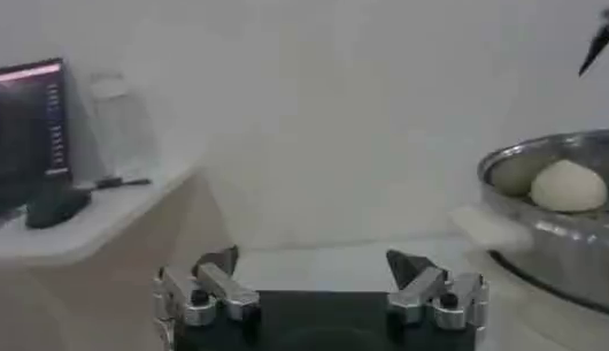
From the look of it, point <167, 70> is 73.2 cm from the camera.
The baozi seen at <570, 187> and point <380, 126> sit about 32.4 cm from each other.
The z-distance from the camera to the baozi seen at <570, 187> is 45.7 cm.
Taking depth into account, point <46, 307> and the steamer seen at <585, 237> are 112.7 cm apart.
The distance between the lens and the steamer seen at <585, 237> is 29.2 cm.
Point <46, 307> is at a depth of 95.1 cm.
In camera coordinates, point <291, 76> has a depth of 70.3 cm.
Measured from the camera, point <91, 338> is 95.9 cm away.
